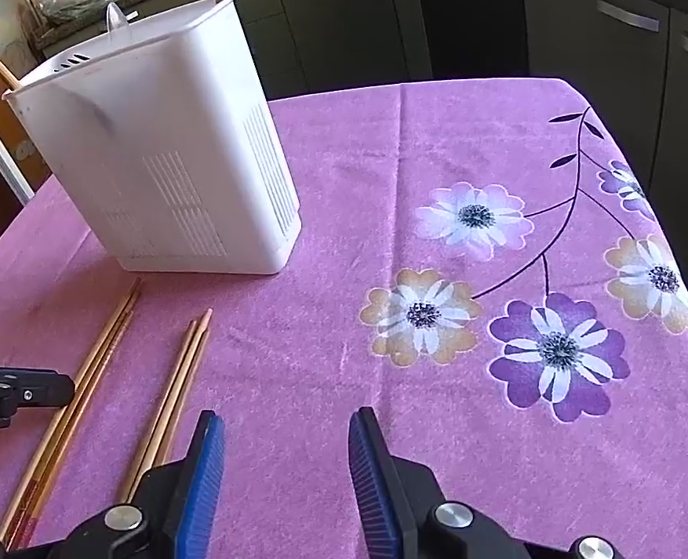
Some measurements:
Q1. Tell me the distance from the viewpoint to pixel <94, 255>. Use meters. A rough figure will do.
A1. 0.35 m

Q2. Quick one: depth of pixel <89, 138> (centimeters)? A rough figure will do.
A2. 23 cm

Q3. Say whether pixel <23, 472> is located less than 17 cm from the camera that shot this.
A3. No

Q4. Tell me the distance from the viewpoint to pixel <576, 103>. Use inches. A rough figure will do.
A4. 15 in

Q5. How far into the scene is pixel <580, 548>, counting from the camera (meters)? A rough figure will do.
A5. 0.07 m

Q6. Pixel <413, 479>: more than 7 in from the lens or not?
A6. No

